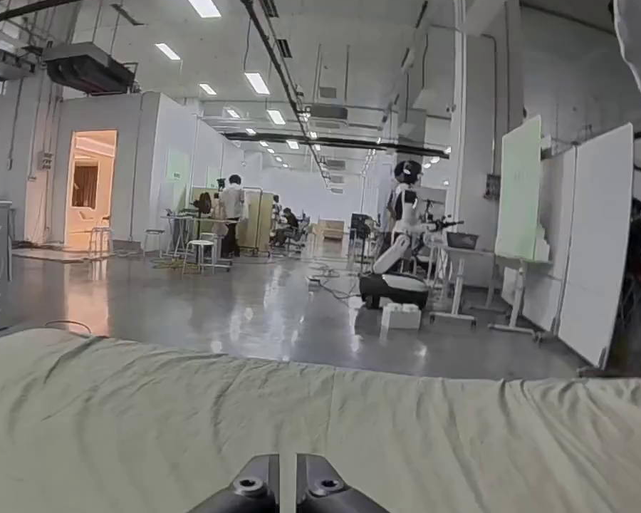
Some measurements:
Of the surface at 353,130 and the surface at 199,467, the one in front from the camera's view is the surface at 199,467.
Of the surface at 116,100 and the surface at 99,303, the shallower in depth is the surface at 99,303.
Seen from the camera, the surface at 405,209 lies at a depth of 400 centimetres.
Between the surface at 132,50 and the surface at 290,299, the lens is nearest to the surface at 290,299.
Measured point to point, the surface at 99,303 and the surface at 116,100 are 482 centimetres apart.
